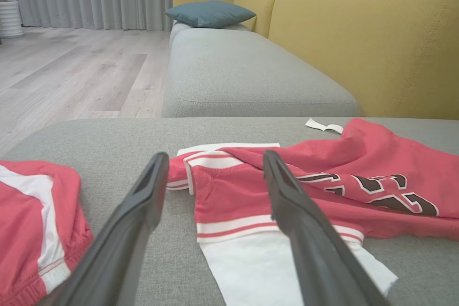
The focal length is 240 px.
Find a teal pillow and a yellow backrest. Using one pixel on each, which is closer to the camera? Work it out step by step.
Teal pillow: pixel (213, 13), depth: about 157.7 cm
Yellow backrest: pixel (407, 34), depth: about 59.0 cm
Depths: 59.0 < 157.7
Closer: yellow backrest
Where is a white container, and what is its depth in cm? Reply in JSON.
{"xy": [10, 31], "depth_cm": 254.0}
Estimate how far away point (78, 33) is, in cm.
302.3
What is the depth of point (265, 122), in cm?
45.1
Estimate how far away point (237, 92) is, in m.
0.647
